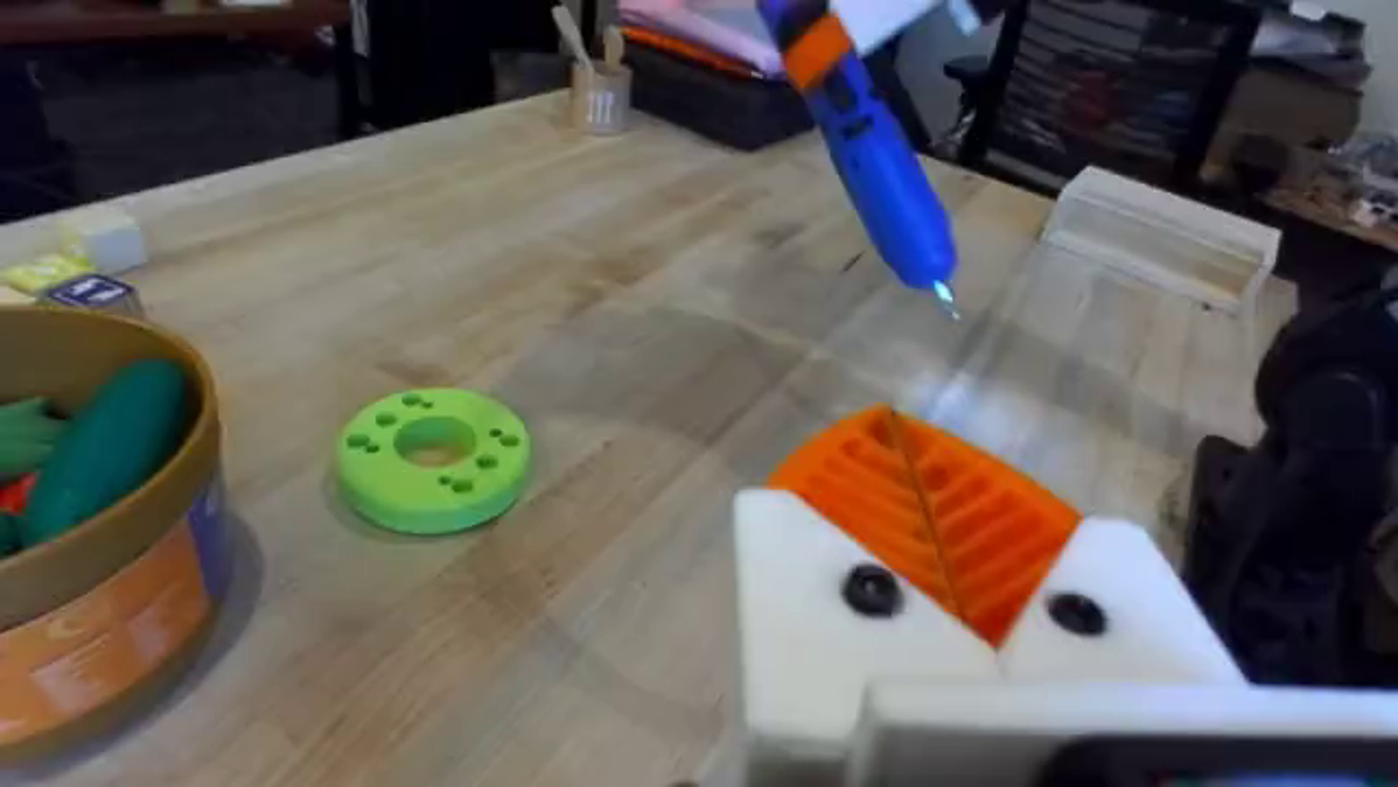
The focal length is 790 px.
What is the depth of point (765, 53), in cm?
80.8
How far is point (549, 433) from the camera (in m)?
0.43
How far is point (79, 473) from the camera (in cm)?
23.6
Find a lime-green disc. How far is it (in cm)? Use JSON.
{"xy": [433, 449], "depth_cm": 39.7}
